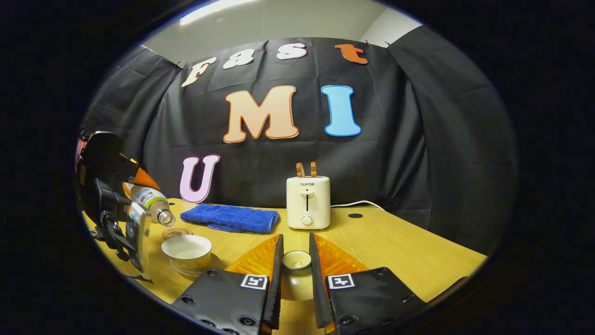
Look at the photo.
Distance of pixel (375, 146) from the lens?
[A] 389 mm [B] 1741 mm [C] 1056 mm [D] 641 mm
D
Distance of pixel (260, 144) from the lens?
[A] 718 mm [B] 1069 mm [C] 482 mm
A
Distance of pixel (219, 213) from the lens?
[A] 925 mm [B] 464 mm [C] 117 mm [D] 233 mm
B
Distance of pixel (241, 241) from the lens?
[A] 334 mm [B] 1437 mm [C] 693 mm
A
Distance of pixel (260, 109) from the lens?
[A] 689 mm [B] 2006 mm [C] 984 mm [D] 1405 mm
A
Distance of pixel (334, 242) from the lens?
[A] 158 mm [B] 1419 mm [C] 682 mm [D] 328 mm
D
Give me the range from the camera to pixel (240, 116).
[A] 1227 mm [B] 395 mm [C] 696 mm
C
